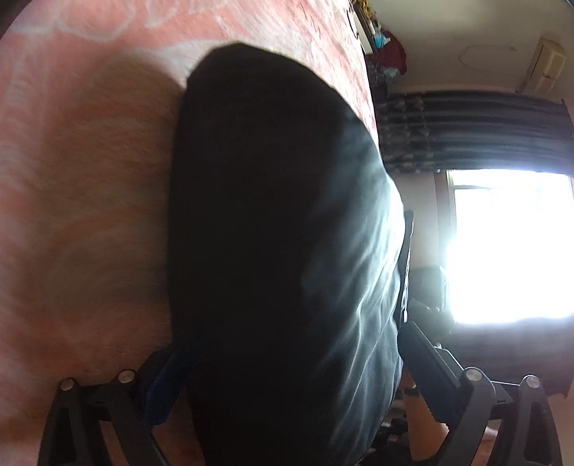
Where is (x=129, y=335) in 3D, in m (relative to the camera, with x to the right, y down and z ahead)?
(-0.058, 0.035, 0.069)

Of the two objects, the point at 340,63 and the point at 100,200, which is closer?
the point at 100,200

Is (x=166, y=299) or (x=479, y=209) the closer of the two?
(x=166, y=299)

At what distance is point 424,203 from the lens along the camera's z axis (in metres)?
2.037

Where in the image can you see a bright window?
[515, 246]

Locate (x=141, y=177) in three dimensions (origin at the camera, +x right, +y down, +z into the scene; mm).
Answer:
(-55, -22, 80)

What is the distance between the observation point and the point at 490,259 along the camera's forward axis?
66.97 inches

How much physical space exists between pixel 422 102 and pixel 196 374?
276.9cm

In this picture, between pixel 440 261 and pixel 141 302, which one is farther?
pixel 440 261

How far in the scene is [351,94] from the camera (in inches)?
14.95

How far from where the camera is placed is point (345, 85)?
1.142 feet

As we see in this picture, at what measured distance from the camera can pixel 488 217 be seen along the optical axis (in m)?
1.737

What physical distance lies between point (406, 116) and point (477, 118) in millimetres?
787

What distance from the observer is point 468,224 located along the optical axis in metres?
1.845

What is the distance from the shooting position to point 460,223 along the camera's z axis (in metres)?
1.889

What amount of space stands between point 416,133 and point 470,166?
62.2 centimetres

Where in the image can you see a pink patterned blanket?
(80, 182)

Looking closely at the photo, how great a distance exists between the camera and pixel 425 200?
203.1cm

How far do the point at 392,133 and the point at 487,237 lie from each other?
1.385 meters
